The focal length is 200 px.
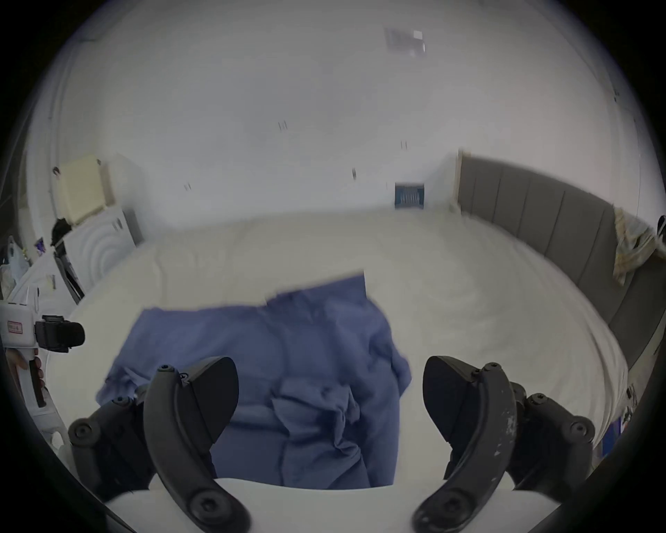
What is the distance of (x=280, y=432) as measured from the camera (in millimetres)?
192

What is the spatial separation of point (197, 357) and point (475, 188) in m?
1.156

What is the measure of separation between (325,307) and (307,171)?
81.6 centimetres

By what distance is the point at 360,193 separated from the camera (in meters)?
0.992

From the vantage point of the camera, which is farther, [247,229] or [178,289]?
[247,229]

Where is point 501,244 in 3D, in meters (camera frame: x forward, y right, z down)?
(0.512, 0.579, -0.079)

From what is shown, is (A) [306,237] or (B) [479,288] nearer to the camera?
(B) [479,288]

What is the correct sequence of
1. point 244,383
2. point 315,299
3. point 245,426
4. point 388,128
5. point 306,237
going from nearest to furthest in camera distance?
1. point 245,426
2. point 244,383
3. point 315,299
4. point 306,237
5. point 388,128

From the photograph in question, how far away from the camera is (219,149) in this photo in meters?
0.820

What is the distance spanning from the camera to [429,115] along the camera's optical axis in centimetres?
75.4

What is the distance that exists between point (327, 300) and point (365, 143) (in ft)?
2.834

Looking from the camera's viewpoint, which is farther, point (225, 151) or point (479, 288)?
point (225, 151)

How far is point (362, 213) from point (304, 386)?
0.785 m

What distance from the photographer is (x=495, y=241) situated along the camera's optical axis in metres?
0.532

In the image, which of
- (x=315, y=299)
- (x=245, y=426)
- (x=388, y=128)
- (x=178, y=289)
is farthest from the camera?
(x=388, y=128)

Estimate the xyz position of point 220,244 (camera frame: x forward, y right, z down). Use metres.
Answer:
(0.698, -0.446, -0.089)

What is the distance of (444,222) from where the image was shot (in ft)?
2.376

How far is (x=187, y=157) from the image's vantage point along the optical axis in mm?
815

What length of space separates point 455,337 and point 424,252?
0.965 feet

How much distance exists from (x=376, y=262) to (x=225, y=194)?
0.934 meters

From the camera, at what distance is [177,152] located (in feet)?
2.581

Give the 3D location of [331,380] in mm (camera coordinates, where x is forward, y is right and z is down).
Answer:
(255, -2, 164)

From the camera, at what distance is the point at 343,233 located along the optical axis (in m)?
0.691
